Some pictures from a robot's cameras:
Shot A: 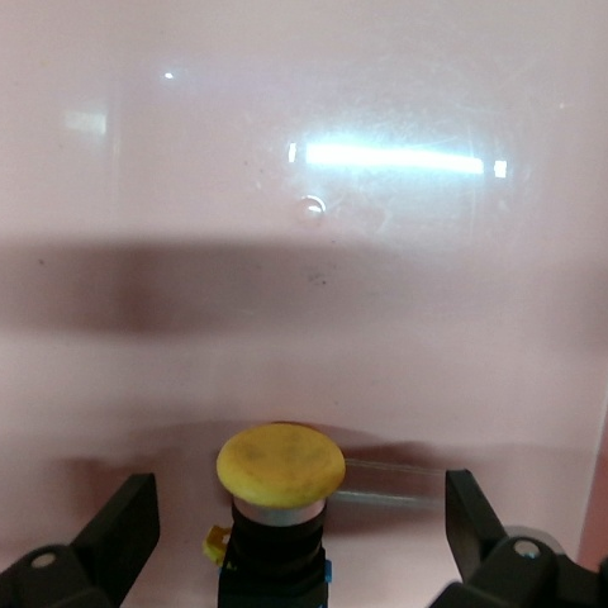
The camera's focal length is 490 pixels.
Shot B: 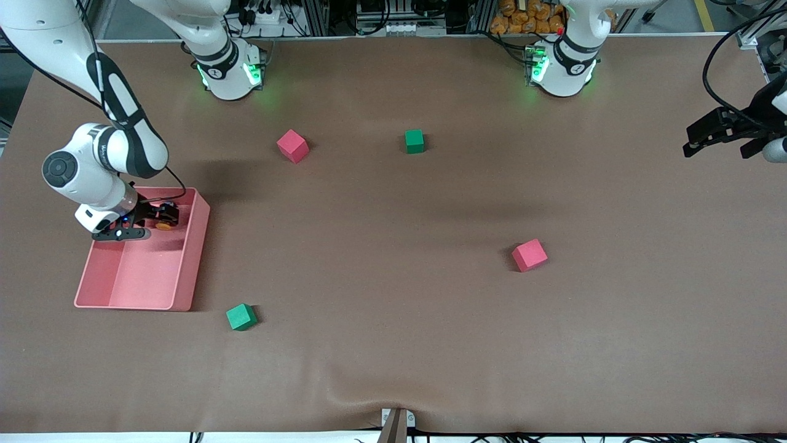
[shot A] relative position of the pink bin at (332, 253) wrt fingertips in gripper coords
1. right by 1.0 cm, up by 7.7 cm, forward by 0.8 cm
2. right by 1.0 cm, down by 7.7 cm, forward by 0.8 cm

1.

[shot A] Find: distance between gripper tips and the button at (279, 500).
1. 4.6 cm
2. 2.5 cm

2.

